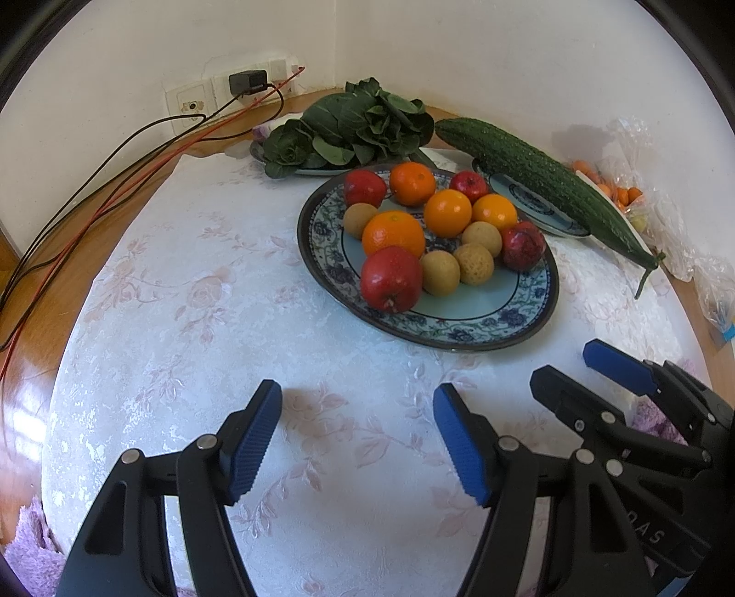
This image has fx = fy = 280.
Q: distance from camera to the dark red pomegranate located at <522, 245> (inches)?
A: 5.9
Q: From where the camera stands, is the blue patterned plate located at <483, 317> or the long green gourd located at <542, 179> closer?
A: blue patterned plate
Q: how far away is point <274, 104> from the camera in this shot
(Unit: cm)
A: 42.8
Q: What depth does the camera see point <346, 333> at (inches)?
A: 5.6
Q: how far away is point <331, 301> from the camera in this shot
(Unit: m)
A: 0.153
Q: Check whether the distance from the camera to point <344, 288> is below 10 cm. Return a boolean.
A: false
